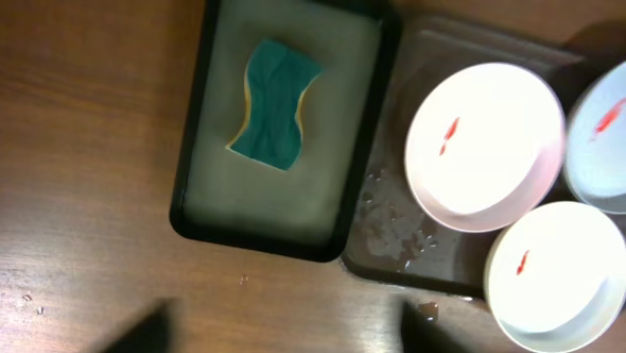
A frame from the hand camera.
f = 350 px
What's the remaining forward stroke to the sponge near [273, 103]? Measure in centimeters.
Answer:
27.3 cm
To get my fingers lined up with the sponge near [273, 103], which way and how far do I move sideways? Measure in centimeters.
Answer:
Left 1.4 cm
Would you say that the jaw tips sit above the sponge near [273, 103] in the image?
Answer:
No
